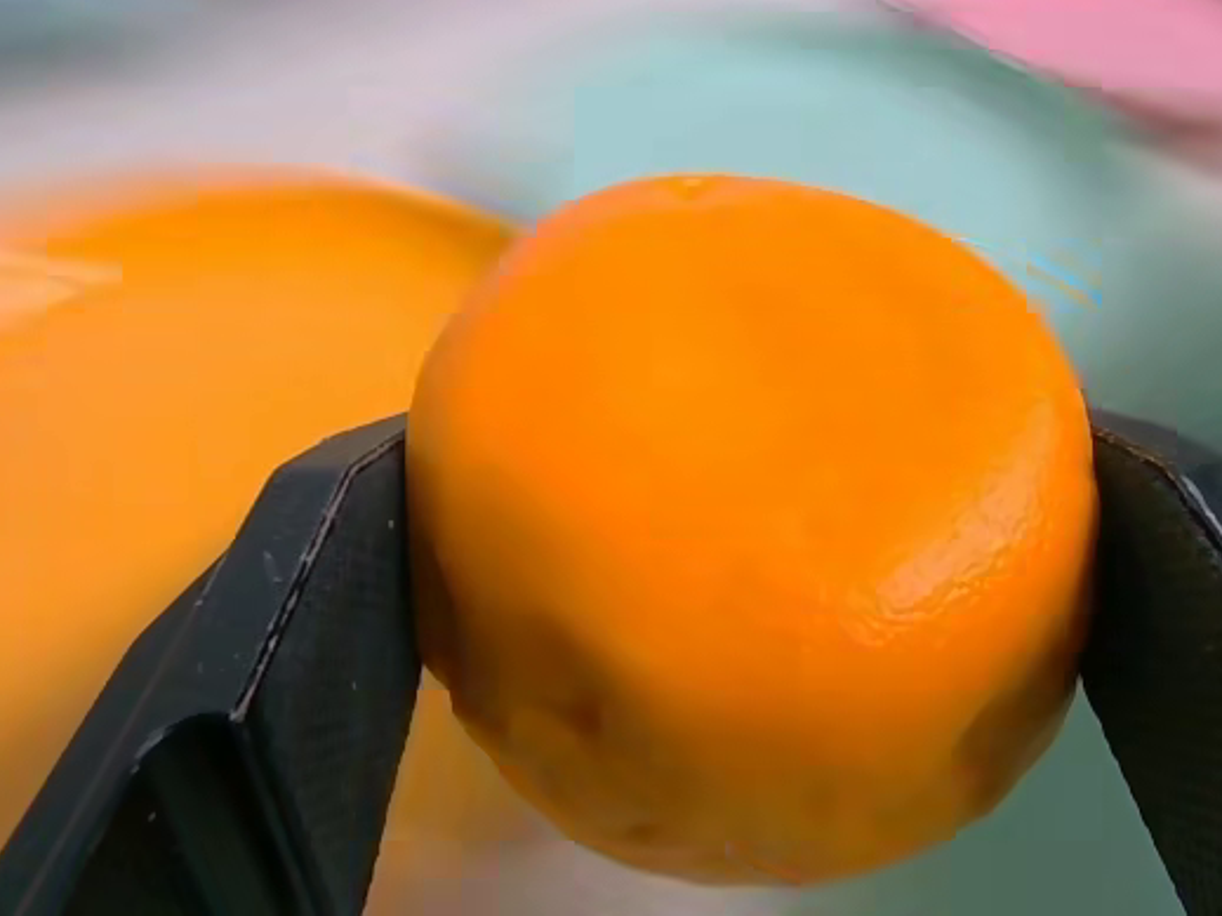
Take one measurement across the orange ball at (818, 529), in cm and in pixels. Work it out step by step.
Real size ≈ 5.8 cm
Endpoints: (410, 529), (1091, 529)
Apparent size = 1091 − 410 = 681 px
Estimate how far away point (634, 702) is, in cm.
6.9
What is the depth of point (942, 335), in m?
0.081
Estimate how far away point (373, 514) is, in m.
0.077
